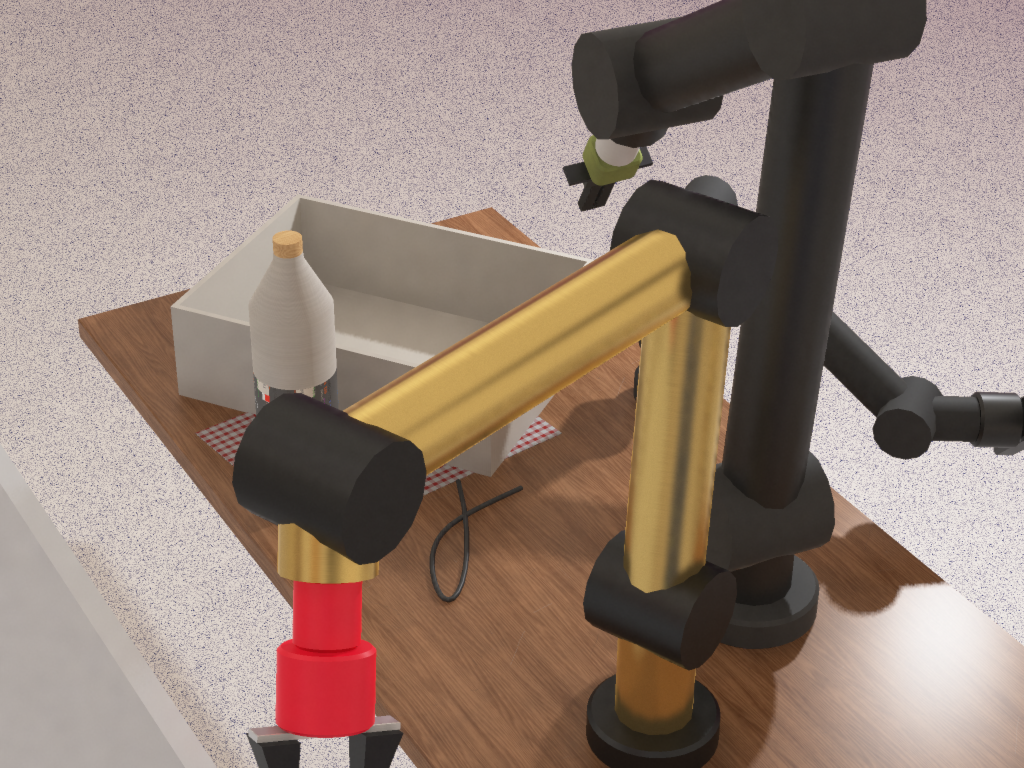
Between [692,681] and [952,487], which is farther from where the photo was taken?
[952,487]

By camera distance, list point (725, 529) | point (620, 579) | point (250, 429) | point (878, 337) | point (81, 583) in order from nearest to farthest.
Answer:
point (250, 429)
point (81, 583)
point (620, 579)
point (725, 529)
point (878, 337)

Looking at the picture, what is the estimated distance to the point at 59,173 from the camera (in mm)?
4348

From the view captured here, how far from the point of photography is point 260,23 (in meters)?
5.01

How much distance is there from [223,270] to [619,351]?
0.94 m

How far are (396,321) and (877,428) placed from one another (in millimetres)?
662

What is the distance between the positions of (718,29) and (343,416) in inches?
21.60

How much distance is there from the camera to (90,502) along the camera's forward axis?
11.094ft

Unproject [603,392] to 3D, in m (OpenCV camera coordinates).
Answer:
(0.107, 0.010, 2.451)

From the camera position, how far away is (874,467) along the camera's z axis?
3480 mm

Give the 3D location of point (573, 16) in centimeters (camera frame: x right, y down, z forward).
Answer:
(14.9, -89.1, 505.8)

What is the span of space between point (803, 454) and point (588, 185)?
402mm

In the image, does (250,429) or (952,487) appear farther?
(952,487)

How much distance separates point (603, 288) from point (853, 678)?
0.61 meters

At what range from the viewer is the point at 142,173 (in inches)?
171.27

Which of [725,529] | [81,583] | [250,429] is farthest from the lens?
[725,529]

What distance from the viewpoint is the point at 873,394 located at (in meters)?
2.20

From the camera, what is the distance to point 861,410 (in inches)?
142.67

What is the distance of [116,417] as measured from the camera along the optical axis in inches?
141.27

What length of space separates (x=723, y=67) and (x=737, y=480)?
406 millimetres

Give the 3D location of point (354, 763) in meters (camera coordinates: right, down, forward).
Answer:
(-0.116, 0.280, 1.540)

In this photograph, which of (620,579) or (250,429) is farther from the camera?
(620,579)

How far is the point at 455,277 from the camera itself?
8.401 feet
